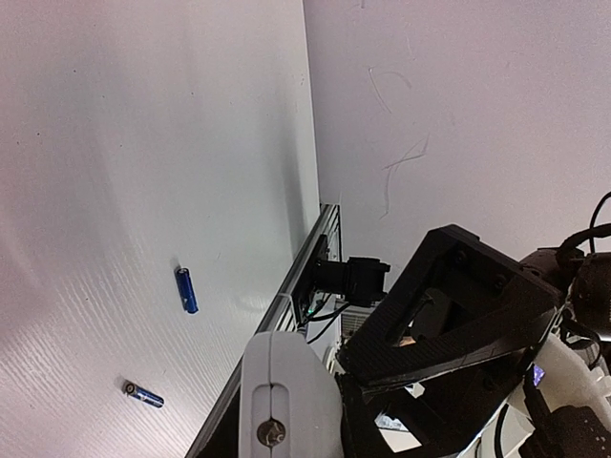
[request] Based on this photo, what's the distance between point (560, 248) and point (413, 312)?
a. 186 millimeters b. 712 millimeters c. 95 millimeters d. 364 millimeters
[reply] a.
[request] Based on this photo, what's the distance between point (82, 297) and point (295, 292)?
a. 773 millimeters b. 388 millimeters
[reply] b.
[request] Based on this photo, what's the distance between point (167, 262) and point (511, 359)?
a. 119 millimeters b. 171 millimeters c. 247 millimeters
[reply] c.
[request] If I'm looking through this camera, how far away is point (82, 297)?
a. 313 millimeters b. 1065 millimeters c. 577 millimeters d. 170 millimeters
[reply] d.
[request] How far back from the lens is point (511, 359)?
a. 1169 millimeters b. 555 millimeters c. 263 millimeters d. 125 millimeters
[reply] d.
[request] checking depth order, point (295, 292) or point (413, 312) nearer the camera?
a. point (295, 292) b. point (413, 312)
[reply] b.
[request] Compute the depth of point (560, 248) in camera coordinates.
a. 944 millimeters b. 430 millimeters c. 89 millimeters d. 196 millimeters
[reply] d.
